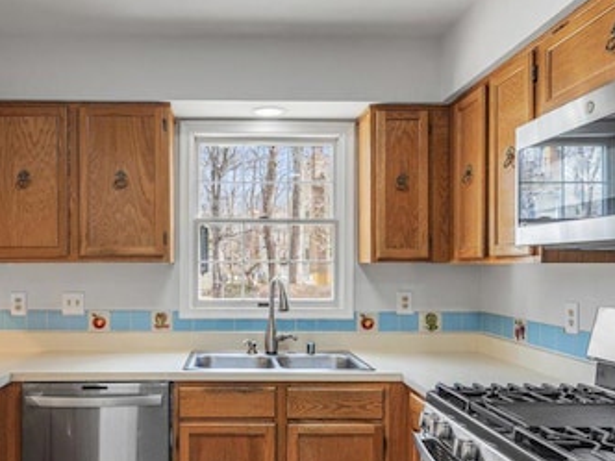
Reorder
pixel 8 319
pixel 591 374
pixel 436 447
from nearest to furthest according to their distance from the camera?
pixel 436 447, pixel 591 374, pixel 8 319

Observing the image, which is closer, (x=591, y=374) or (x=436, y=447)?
(x=436, y=447)

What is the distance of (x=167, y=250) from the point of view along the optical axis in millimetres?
2737

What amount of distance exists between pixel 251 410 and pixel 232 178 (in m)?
1.29

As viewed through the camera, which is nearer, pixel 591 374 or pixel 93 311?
pixel 591 374

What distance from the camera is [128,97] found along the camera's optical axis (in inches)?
107

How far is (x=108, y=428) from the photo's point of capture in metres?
2.27

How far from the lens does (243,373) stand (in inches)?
94.2

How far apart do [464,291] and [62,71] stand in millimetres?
2310

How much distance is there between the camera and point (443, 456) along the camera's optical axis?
1764mm

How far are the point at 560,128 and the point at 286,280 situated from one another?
169cm

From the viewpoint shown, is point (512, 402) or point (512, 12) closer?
point (512, 402)

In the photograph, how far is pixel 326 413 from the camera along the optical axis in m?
2.43

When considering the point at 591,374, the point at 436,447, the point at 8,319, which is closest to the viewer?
the point at 436,447

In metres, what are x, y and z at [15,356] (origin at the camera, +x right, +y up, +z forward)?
(-1.44, -0.62, 2.67)

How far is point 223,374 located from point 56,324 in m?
1.06

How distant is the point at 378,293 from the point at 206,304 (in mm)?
915

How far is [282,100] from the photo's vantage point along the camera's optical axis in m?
2.82

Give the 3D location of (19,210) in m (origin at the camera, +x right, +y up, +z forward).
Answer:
(-1.37, 0.10, 2.61)

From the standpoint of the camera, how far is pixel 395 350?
10.1 ft

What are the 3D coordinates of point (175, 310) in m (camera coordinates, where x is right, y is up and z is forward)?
(-0.70, -0.42, 2.96)

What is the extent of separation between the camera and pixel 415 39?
9.62 feet

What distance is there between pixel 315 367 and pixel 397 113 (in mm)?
1302
